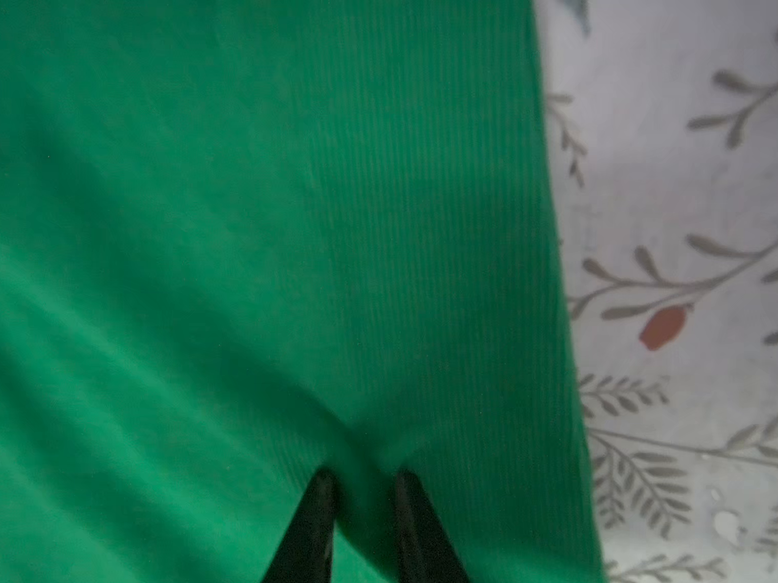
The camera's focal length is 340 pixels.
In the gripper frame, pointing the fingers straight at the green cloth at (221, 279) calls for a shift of 0.036 m left and 0.052 m up.
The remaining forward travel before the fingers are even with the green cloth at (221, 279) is 0.020 m.
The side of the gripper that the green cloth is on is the left.
